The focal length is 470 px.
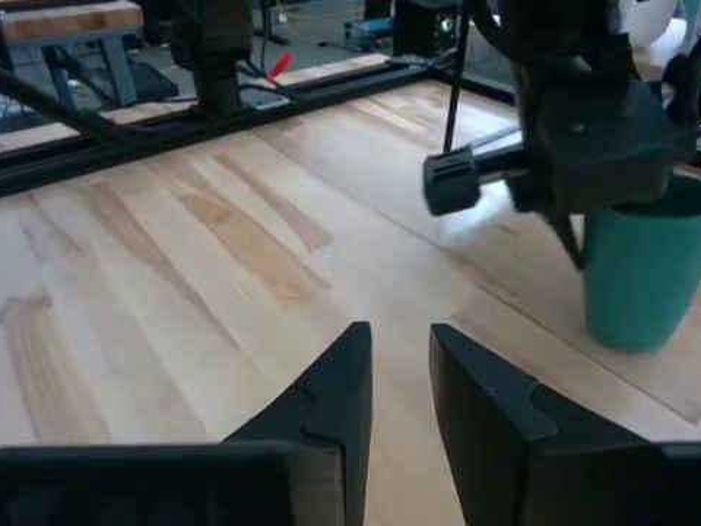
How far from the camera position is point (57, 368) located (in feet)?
1.034

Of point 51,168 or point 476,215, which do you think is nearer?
point 476,215

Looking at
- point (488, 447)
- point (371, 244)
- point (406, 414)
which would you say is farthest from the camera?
point (371, 244)

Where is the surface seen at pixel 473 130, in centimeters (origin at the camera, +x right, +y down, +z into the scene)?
(16.4, -17.5, 62.2)

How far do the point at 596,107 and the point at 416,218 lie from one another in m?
0.240

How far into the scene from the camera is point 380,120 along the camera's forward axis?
2.137ft

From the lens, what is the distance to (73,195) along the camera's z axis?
497 millimetres

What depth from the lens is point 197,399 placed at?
0.294 m

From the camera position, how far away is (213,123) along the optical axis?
23.73 inches

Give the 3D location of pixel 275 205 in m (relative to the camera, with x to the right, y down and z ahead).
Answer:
(-0.074, -0.058, 0.477)

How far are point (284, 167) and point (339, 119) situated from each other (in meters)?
0.159

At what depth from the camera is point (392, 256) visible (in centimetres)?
40.7

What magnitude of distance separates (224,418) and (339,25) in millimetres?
4737

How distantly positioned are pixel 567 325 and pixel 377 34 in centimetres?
412.8

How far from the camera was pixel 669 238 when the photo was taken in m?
0.251

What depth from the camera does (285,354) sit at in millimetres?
321

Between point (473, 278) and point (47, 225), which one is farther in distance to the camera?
point (47, 225)
